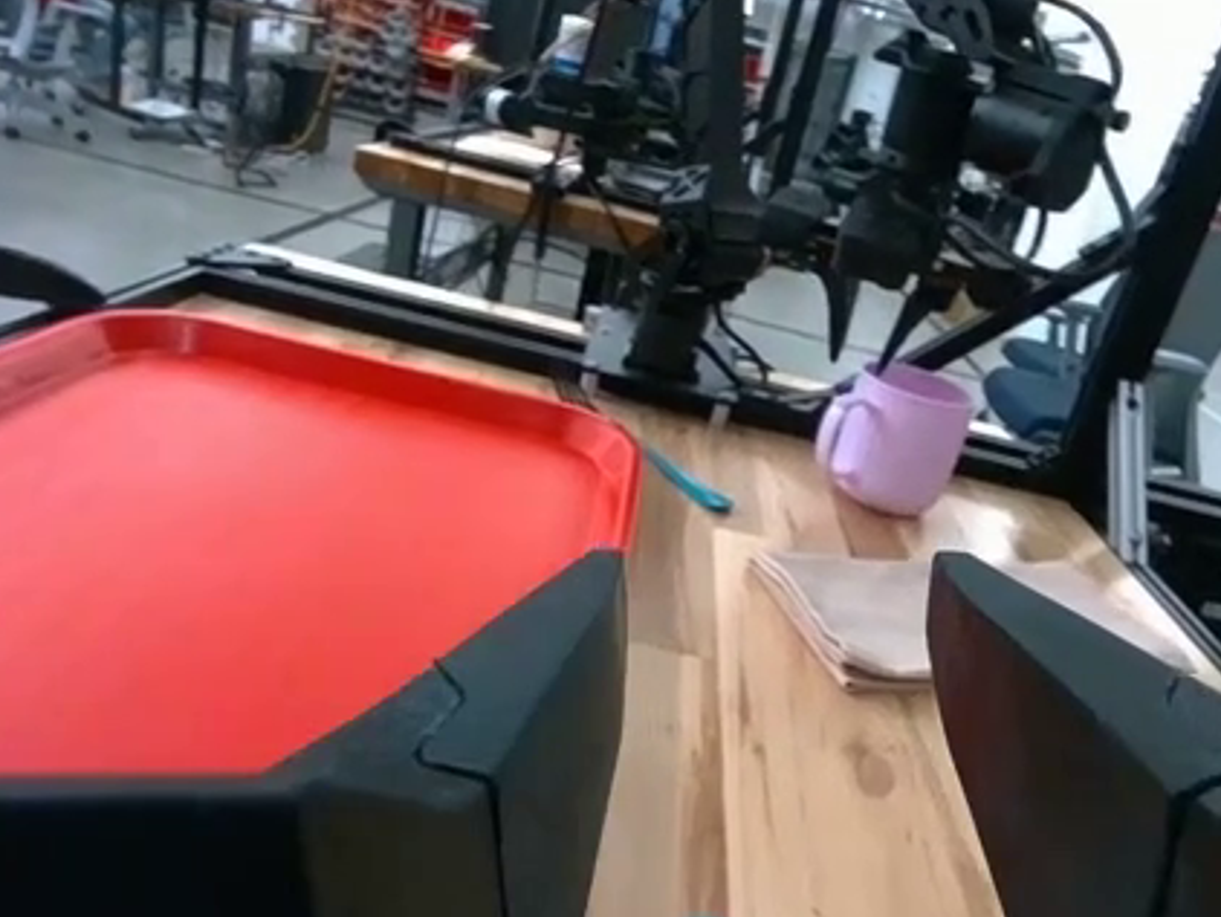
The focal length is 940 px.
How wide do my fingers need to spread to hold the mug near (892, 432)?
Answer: 9.8 cm
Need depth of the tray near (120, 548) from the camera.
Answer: 39.7 cm
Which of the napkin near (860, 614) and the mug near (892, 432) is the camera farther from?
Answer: The mug
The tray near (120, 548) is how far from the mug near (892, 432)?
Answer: 45.5 cm
